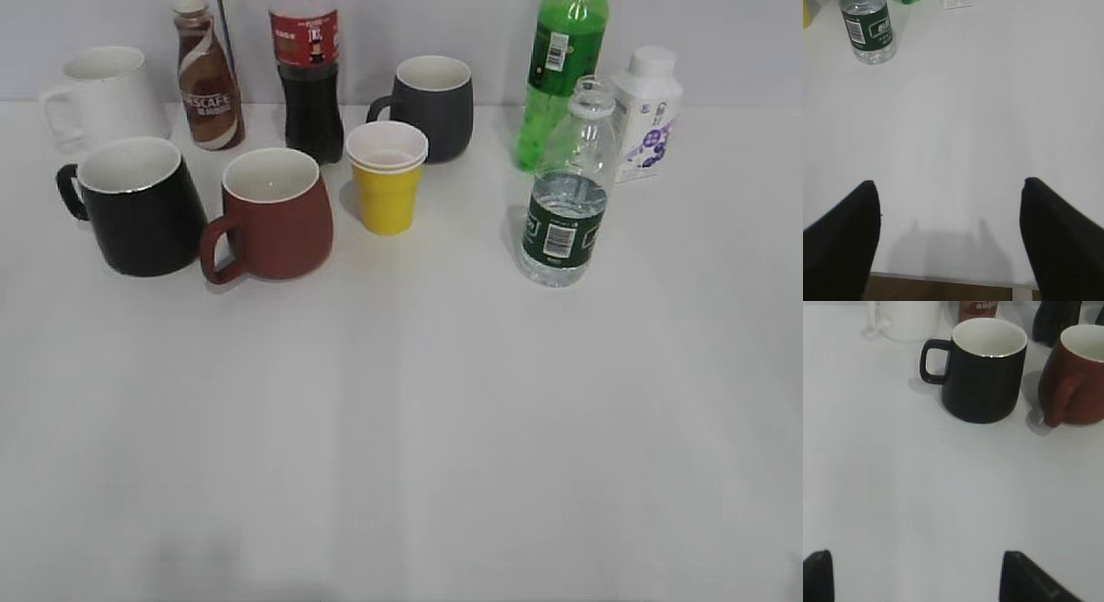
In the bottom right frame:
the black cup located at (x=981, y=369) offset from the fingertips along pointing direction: 0.31 m
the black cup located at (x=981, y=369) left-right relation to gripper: right
